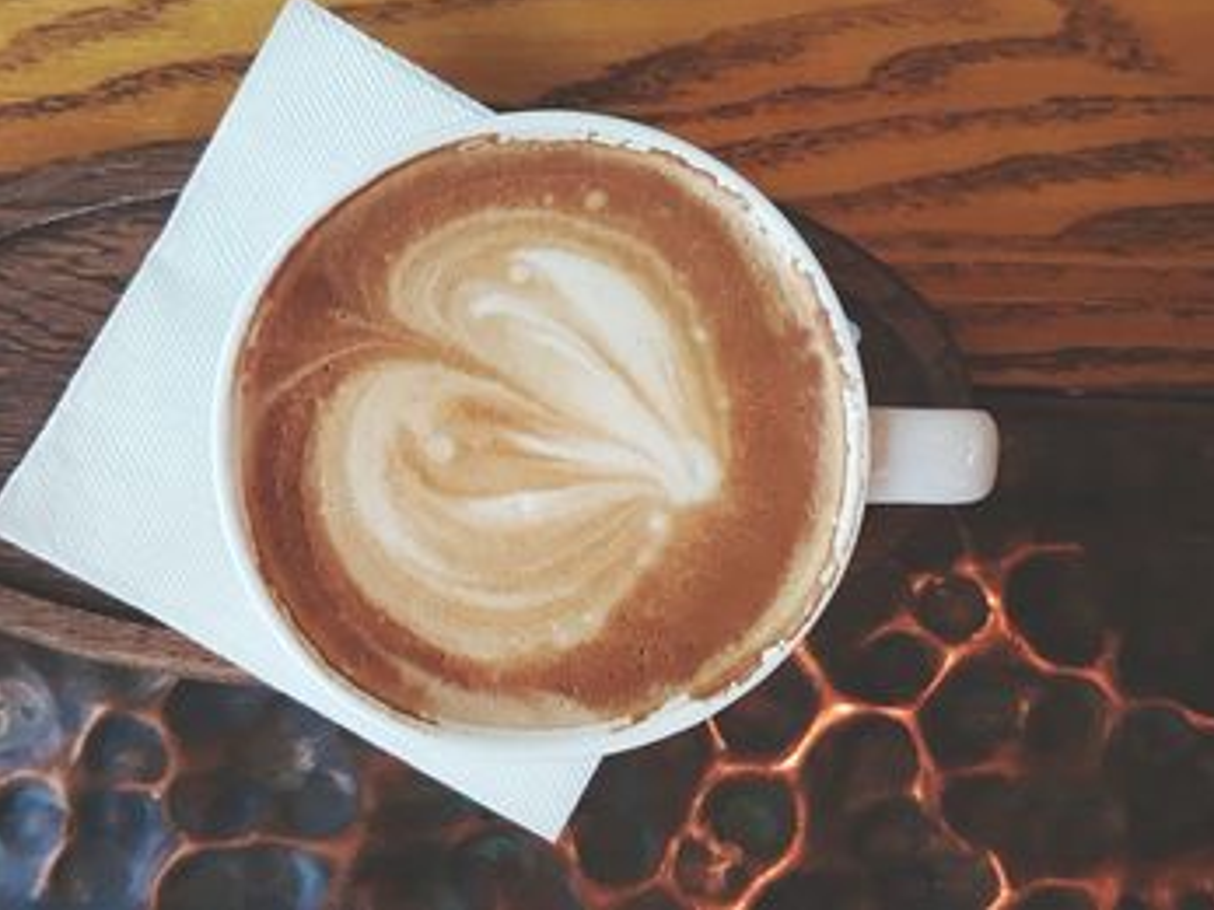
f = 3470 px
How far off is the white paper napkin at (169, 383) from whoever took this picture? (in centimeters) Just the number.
61.7
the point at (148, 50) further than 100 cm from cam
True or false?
False
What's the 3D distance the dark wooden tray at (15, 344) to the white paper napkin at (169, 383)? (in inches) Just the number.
1.2
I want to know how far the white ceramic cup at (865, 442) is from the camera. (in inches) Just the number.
23.1
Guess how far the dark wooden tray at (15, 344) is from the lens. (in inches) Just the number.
24.6
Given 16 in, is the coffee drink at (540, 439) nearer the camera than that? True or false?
False
